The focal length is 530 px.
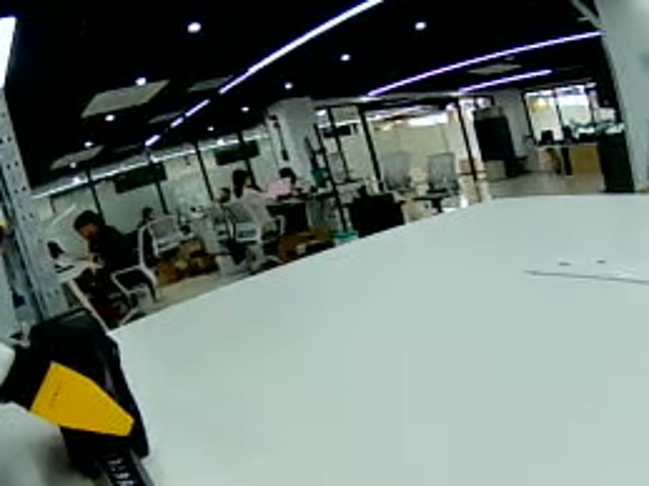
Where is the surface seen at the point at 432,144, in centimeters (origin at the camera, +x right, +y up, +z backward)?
(120.4, 115.5, -585.0)

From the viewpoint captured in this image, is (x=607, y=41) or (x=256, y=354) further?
(x=607, y=41)

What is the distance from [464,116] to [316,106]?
1664 mm

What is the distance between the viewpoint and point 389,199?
4763mm

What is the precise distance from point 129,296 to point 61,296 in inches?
140.35

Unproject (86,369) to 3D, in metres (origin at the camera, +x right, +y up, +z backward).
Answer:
(-0.125, -0.063, -0.254)

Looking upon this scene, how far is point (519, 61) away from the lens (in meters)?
5.87

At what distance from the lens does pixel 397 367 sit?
0.996 feet

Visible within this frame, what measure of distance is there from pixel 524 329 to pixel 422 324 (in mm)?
79

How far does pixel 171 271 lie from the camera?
540.8cm

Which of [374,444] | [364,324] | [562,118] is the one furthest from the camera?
[562,118]

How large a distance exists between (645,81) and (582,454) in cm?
545.9

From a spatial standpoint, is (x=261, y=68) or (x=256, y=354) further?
(x=261, y=68)

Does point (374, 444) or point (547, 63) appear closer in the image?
point (374, 444)

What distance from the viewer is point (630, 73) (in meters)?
4.45

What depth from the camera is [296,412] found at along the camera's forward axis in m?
0.27

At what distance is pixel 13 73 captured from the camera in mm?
3934

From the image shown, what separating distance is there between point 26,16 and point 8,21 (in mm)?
419

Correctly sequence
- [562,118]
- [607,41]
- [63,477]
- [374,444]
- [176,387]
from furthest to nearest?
[562,118]
[607,41]
[176,387]
[63,477]
[374,444]

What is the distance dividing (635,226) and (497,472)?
0.54 meters

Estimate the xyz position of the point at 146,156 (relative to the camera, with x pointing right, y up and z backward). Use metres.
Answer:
(-1.887, 1.026, -5.585)

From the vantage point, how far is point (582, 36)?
538.0cm

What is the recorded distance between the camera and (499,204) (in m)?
1.03
